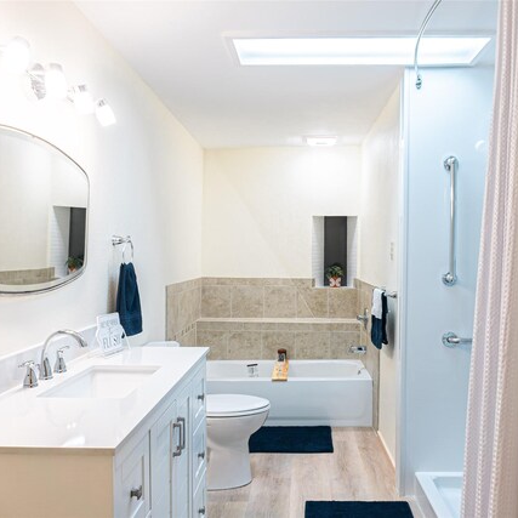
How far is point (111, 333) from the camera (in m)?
2.30
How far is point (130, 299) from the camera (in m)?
2.52
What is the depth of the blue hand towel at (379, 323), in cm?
325.2
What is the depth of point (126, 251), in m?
2.67
